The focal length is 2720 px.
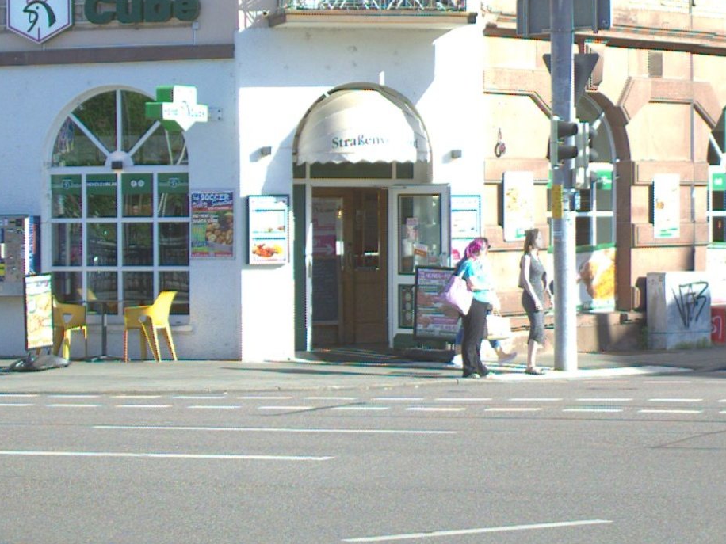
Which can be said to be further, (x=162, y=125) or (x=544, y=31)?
(x=162, y=125)

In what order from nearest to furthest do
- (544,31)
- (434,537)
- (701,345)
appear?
(434,537) → (544,31) → (701,345)

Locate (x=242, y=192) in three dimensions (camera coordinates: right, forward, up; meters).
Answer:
(-1.50, 33.74, 0.98)

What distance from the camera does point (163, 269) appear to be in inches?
1351

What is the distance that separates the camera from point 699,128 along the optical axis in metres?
38.0

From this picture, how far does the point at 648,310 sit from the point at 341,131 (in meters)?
6.06

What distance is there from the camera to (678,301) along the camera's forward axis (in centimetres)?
3720

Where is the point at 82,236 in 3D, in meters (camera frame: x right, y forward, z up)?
(-3.63, 35.19, 0.46)

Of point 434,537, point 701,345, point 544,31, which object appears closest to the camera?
point 434,537

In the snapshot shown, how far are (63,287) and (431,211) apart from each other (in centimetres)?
505

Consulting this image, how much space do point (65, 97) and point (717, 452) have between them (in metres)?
18.2

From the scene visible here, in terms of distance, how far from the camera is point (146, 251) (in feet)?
113

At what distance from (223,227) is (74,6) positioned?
3446mm

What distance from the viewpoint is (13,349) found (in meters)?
35.0

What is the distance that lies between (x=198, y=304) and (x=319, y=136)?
517 centimetres

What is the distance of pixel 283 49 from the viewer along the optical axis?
109 feet

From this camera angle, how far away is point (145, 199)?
1352 inches

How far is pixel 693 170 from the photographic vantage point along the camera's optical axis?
37797 millimetres

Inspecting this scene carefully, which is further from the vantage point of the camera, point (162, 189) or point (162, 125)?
point (162, 125)

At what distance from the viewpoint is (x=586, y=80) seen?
32524mm

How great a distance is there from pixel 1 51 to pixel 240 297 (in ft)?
15.0

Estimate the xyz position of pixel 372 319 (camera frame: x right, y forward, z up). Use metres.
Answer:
(0.13, 36.07, -0.63)
